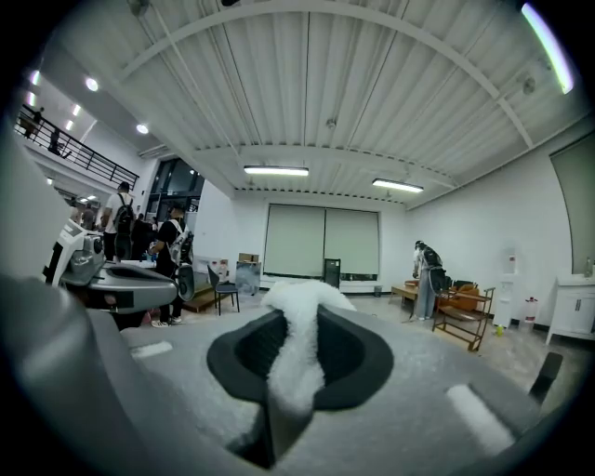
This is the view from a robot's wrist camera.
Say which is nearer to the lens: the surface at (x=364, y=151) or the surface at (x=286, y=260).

surface at (x=364, y=151)

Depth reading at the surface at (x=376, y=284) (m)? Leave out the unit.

3.9

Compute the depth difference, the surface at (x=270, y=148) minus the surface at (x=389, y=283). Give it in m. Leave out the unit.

-1.6

